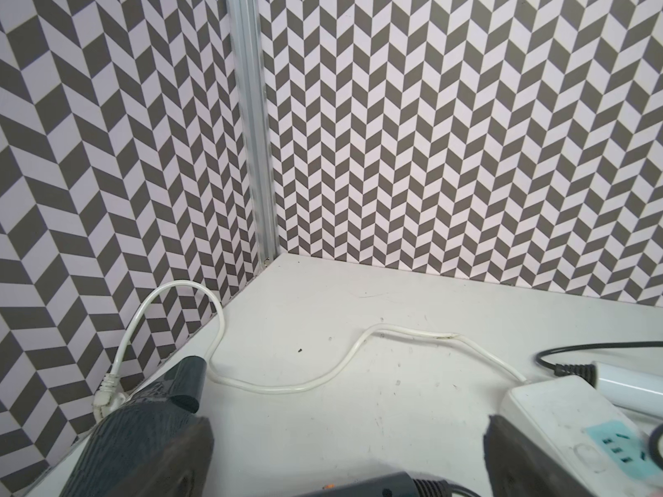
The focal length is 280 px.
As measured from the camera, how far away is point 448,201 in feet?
1.49

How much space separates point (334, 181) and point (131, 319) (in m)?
0.35

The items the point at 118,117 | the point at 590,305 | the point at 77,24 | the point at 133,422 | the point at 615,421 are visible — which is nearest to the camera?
the point at 133,422

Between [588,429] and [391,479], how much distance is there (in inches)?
6.44

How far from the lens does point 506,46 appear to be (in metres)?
0.37

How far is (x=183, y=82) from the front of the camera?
1.149 feet

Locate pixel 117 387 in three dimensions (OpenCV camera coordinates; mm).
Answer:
(-217, 133, 274)

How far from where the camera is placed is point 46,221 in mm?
231

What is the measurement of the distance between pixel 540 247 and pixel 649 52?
243mm

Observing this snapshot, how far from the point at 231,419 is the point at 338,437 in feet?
0.32

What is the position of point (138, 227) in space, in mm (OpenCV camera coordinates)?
(-212, -20, 309)

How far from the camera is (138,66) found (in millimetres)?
295

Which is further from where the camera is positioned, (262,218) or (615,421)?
(262,218)

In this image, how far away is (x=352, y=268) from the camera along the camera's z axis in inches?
18.99

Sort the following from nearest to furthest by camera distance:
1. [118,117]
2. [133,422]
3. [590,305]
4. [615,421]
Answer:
1. [133,422]
2. [615,421]
3. [118,117]
4. [590,305]

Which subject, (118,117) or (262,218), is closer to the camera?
(118,117)

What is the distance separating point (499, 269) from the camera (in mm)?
466

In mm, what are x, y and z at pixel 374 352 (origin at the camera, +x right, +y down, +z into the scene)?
(50, 113, 313)

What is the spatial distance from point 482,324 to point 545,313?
0.10 metres

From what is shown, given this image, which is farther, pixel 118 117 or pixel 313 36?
pixel 313 36

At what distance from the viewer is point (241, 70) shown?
0.43 metres

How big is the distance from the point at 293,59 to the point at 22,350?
0.46 metres

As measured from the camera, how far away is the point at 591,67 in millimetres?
356
